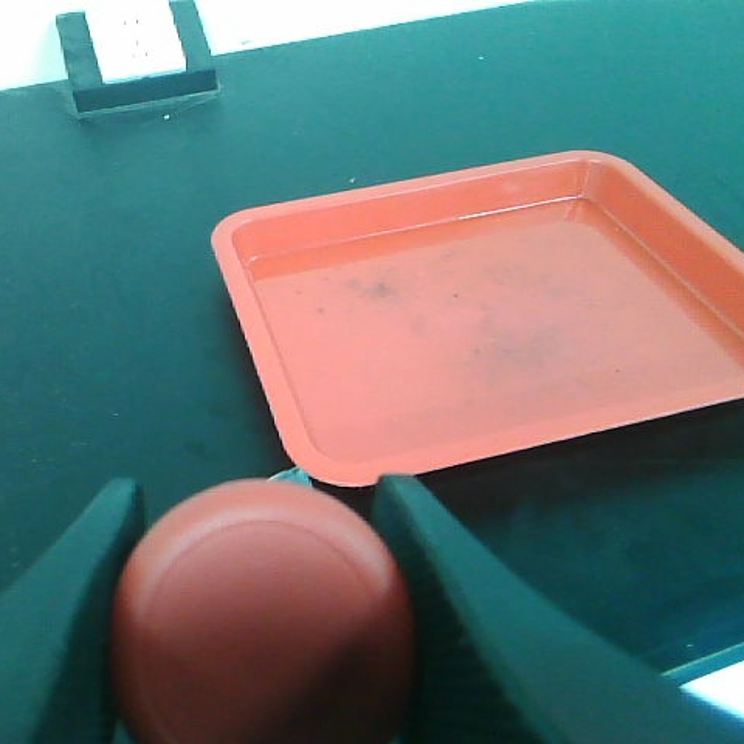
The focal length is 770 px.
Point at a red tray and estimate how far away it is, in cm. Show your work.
Pixel: (439, 321)
Endpoints: (255, 358), (741, 252)
Size in pixels = √((741 - 255)² + (358 - 252)²) = 497 px
Actual size ≈ 32.6 cm
Distance = focal length · actual size / size in pixels = 770 · 32.6 / 497 = 50.5 cm
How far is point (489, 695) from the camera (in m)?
0.068
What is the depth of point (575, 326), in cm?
50.6
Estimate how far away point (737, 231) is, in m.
0.581
